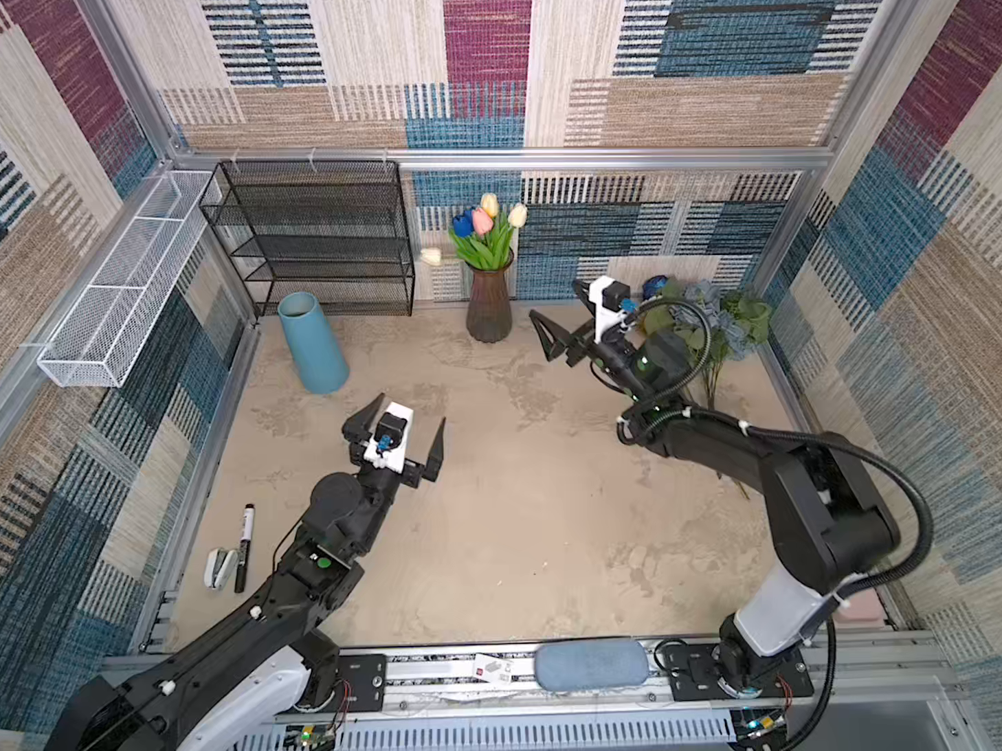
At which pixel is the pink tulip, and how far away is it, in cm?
(484, 252), 99.4 cm
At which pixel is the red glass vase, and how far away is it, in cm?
(488, 319), 113.8 cm
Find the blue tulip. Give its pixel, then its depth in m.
(462, 230), 0.959 m
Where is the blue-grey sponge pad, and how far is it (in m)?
(569, 663), 0.735 m
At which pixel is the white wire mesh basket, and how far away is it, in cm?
(100, 339), 71.6 cm
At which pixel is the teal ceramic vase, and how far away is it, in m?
(322, 366), 1.050 m
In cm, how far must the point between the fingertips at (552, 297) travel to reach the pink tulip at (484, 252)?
23.4
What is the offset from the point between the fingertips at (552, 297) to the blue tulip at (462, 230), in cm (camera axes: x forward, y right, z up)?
14.5, -14.7, 13.9
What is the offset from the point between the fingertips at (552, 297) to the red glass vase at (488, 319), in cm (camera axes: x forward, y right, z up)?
32.4, -9.5, -1.4
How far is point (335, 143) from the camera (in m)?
0.958
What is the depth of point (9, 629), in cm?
61.9
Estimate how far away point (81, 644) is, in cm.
72.6
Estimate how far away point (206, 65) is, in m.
0.844
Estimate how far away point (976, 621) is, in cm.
72.1
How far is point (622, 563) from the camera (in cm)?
85.8
